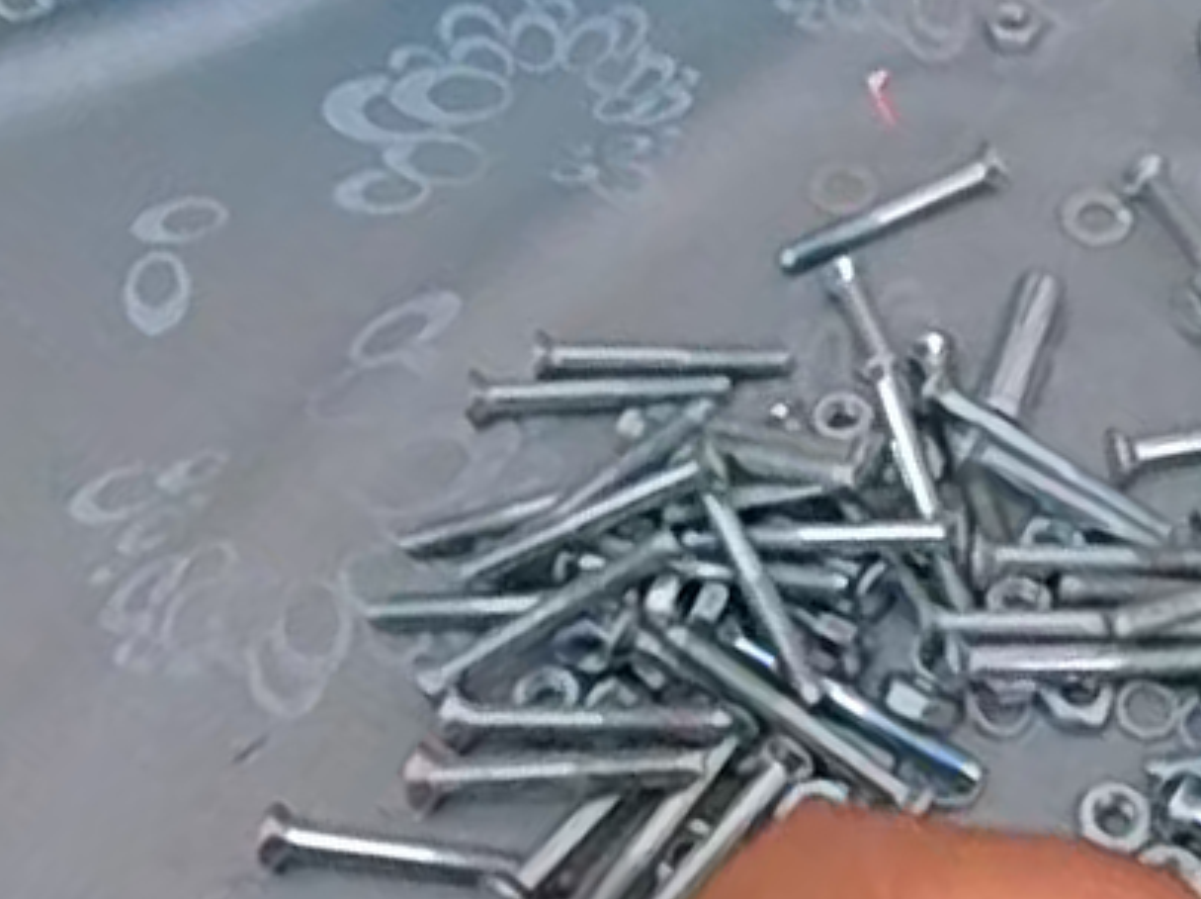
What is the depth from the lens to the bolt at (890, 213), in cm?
45.3
